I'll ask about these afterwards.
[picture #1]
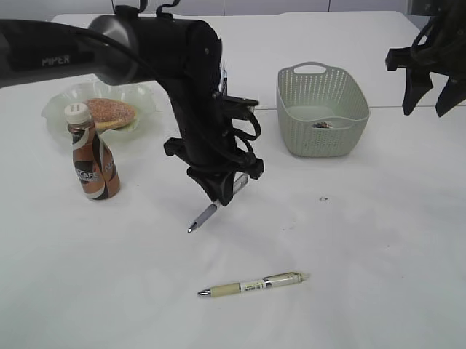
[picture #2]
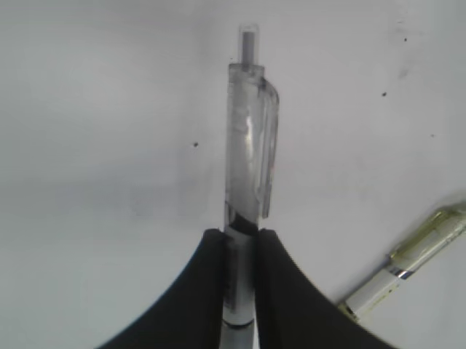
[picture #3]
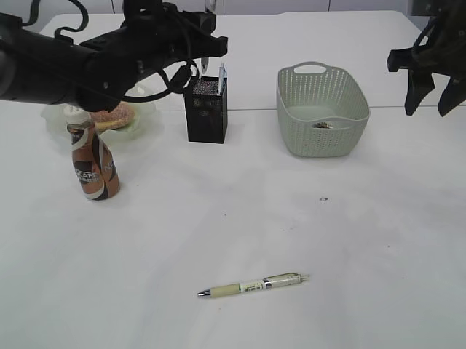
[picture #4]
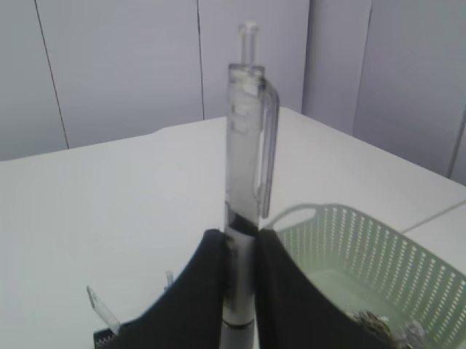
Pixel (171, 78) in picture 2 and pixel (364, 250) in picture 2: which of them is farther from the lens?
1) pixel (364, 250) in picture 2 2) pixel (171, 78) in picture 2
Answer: 1
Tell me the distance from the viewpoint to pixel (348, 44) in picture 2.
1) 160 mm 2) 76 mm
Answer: 1
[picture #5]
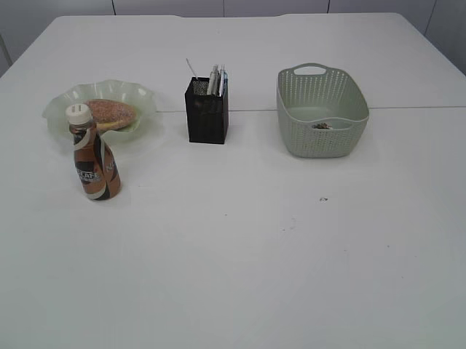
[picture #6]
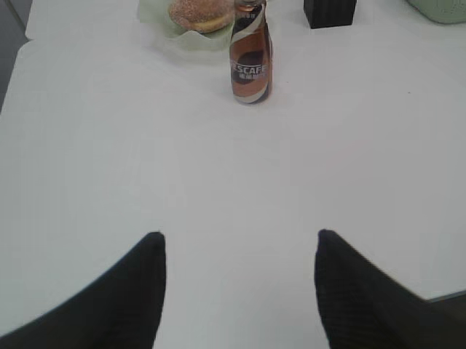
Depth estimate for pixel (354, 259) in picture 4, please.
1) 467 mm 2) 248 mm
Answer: 1
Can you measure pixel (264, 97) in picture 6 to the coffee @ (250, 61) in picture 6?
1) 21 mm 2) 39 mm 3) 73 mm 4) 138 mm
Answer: 3
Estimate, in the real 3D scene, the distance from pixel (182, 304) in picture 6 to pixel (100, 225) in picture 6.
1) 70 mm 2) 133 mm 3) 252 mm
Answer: 2
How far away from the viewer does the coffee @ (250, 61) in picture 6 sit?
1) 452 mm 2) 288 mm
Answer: 1
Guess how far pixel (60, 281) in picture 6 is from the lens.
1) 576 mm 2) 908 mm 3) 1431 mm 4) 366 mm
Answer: 4
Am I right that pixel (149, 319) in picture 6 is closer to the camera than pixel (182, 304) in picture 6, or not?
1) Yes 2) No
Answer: 1
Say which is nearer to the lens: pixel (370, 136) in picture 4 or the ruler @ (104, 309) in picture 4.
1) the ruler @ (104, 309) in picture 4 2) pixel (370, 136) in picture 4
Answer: 1
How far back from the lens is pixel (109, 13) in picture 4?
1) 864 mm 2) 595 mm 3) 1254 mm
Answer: 1
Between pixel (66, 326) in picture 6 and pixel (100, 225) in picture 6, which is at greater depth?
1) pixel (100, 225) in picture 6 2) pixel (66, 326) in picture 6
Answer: 1
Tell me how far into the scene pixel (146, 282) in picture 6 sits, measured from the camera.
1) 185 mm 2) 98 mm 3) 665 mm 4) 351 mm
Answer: 2
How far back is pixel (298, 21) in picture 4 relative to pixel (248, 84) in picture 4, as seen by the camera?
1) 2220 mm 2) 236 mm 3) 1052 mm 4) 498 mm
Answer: 3
